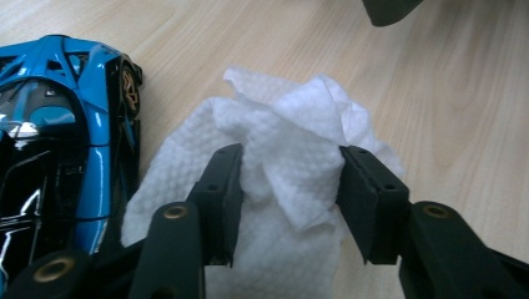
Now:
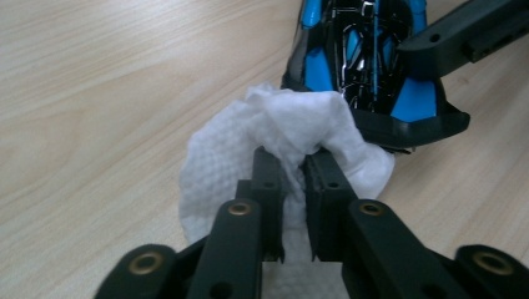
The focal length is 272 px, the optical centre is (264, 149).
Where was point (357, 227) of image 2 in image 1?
on the gripper
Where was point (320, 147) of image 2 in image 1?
moved
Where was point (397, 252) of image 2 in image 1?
on the gripper
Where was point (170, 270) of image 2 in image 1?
on the gripper
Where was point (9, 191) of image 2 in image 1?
out of view
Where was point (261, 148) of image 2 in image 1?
moved
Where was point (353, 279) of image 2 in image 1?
on the gripper
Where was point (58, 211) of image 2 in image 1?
out of view
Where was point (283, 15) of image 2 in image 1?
out of view
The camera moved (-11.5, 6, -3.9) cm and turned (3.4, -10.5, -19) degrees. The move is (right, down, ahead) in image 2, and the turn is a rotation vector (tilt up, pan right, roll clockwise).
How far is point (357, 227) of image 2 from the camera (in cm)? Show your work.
Match in image 1: it moves with the camera, so can't triangulate
Depth ≈ 5.8 cm
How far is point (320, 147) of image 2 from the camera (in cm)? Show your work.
Match in image 1: it moved, so can't triangulate
Depth ≈ 8.4 cm
